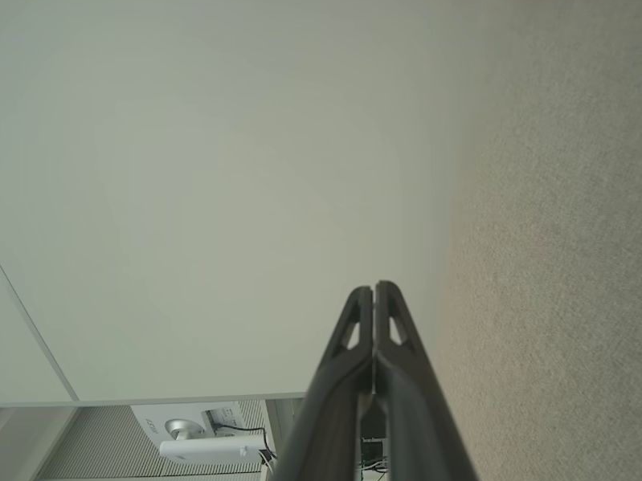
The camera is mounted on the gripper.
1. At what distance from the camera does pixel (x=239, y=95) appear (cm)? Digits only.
55.9
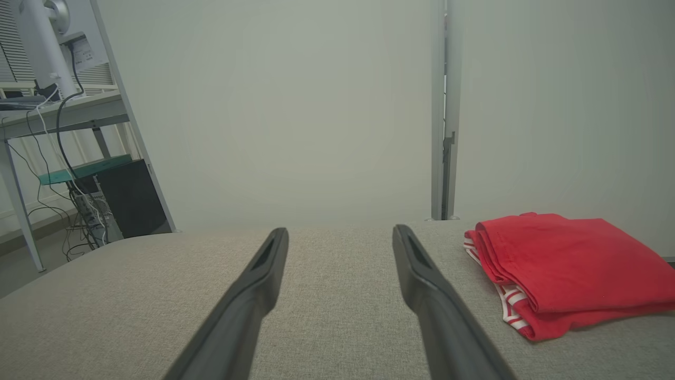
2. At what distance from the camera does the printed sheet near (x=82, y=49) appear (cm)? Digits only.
92.0
